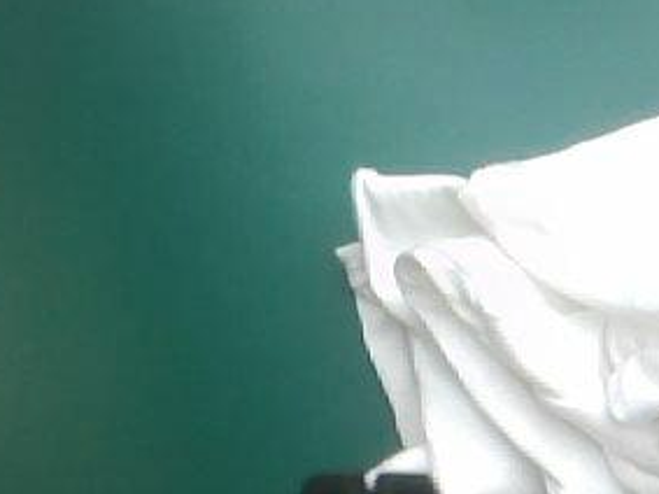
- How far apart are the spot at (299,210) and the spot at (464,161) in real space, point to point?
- 6.8 cm.
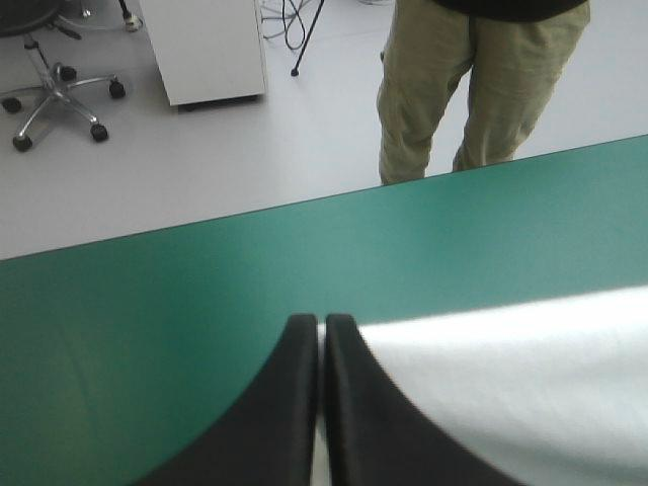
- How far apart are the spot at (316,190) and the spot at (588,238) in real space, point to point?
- 100.8 cm.
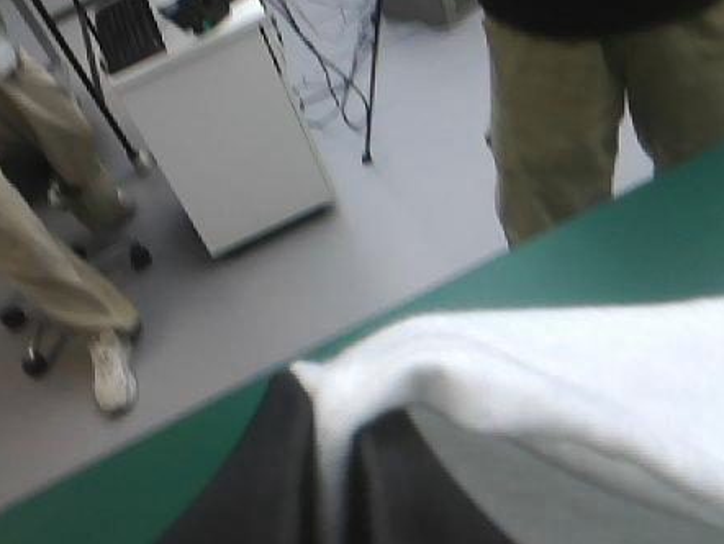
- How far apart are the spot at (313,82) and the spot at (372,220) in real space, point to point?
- 71.9 cm.
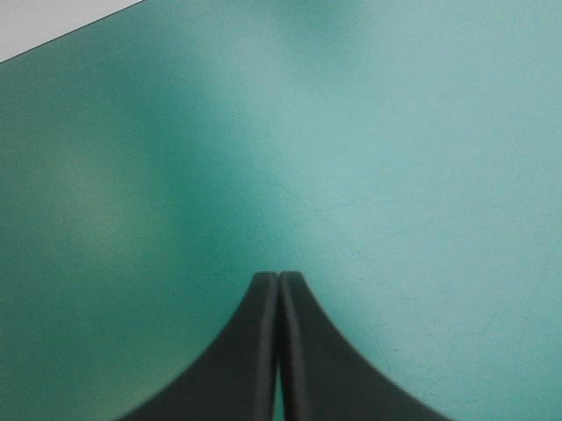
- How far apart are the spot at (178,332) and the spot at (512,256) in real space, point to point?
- 29.9 cm.
